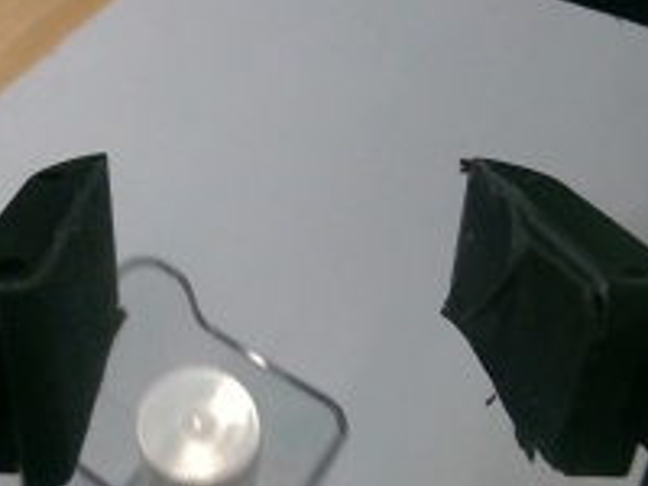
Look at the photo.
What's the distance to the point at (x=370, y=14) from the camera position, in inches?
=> I'd say 15.8in.
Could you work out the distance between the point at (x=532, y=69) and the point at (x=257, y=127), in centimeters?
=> Roughly 15.4cm.
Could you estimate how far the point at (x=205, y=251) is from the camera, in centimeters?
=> It's 28.7cm away.
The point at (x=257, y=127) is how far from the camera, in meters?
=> Around 0.336m.
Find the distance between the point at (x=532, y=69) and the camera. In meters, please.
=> Somewhere near 0.388m.
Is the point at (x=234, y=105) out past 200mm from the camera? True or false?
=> true
